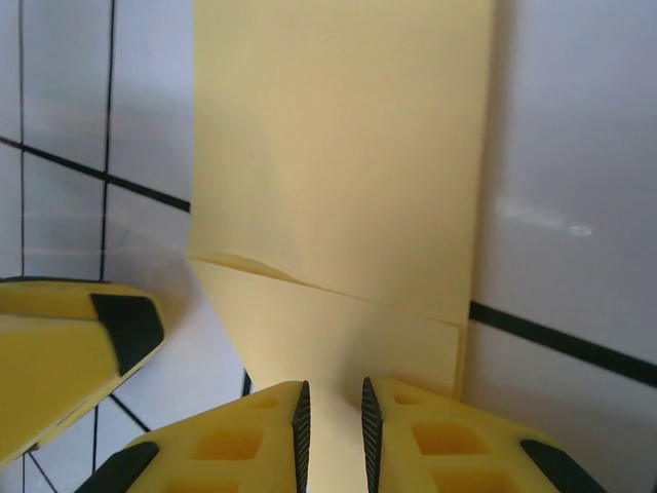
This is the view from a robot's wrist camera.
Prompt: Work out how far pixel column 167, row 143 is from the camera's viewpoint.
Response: Maybe 0.144 meters.

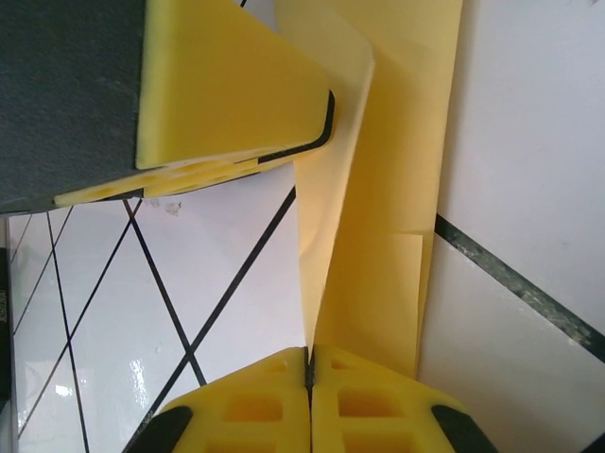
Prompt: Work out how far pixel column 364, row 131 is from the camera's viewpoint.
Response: Maybe 0.107 meters.

